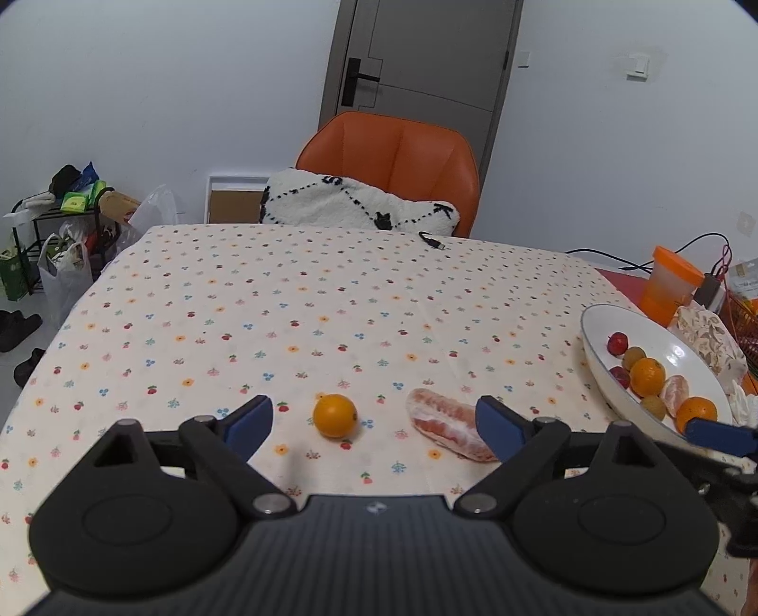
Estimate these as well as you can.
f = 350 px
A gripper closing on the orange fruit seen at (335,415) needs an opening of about 2.4 cm.
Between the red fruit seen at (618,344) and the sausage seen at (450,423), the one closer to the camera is the sausage.
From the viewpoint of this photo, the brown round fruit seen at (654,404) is 21.9 cm away.
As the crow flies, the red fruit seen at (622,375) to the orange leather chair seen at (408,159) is 78.6 cm.
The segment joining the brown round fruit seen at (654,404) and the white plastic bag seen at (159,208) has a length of 158.2 cm.
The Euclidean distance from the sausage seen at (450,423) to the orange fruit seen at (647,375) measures 20.6 cm.
